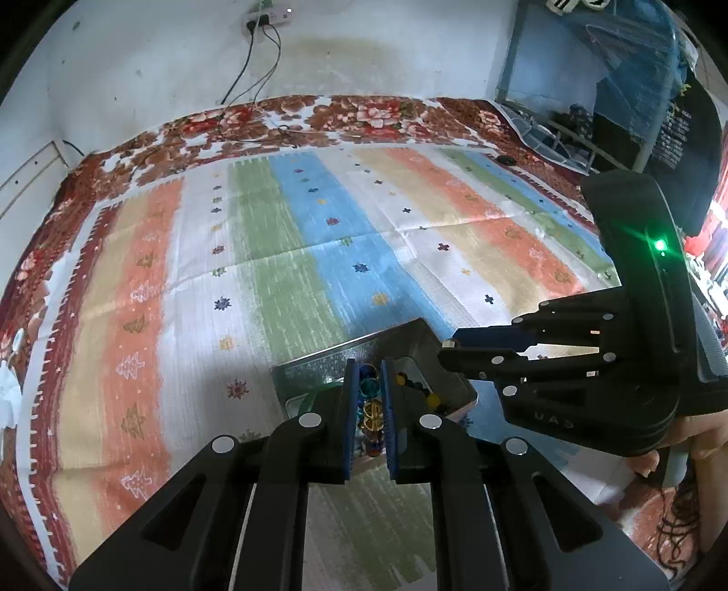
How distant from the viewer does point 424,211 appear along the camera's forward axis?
0.509 meters

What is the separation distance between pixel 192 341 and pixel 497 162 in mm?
1026

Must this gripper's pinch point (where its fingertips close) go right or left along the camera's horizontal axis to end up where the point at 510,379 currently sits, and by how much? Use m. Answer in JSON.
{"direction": "right", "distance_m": 0.072}

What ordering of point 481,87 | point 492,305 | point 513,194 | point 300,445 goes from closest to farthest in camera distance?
point 300,445 → point 492,305 → point 513,194 → point 481,87

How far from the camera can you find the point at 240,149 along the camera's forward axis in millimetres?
664

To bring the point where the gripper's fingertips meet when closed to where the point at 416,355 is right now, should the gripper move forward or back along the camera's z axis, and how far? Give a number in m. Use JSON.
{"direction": "forward", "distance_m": 0.139}

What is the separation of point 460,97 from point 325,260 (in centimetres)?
130.8

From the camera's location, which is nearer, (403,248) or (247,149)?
(403,248)

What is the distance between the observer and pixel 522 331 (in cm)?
15.8

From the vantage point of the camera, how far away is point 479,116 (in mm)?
1008

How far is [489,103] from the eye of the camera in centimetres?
104.2

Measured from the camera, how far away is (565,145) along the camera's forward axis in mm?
960

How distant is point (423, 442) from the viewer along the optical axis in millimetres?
73

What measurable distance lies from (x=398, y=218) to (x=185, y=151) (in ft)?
2.379

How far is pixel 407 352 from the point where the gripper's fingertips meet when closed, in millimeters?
149

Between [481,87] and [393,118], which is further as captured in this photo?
[481,87]

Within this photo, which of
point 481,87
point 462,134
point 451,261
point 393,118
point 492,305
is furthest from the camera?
point 481,87

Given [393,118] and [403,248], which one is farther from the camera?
[393,118]

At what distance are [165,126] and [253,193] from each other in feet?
2.464

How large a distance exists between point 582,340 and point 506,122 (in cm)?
136.4

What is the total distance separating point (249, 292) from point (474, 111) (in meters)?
1.261

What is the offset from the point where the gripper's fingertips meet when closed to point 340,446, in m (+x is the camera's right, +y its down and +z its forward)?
(-0.008, 0.007, -0.059)

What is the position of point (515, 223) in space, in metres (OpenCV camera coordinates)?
(0.320, -0.168, 0.536)

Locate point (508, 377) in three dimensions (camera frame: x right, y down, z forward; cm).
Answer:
(7.1, 4.0, 12.7)

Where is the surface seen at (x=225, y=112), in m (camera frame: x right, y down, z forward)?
(-0.546, -0.718, 0.783)

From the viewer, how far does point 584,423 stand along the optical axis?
7.5 centimetres

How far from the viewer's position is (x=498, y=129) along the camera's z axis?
39.92 inches
